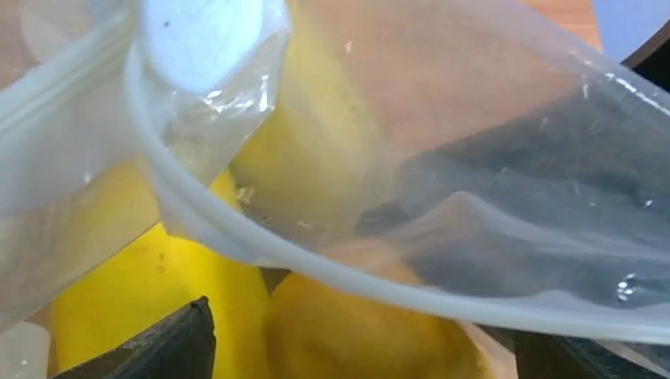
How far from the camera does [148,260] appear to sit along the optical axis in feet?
0.523

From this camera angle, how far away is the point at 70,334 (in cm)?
15.5

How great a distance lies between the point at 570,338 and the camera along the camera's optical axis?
11.4 centimetres

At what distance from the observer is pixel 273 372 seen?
6.61 inches

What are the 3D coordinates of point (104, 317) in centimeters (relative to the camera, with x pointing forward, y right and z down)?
(15.4, -5.8, 3.3)

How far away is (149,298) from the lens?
0.516ft

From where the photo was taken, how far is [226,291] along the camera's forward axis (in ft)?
0.552

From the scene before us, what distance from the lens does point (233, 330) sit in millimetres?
167

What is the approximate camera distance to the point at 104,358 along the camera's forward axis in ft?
0.345

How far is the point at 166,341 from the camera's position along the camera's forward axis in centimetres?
11.4
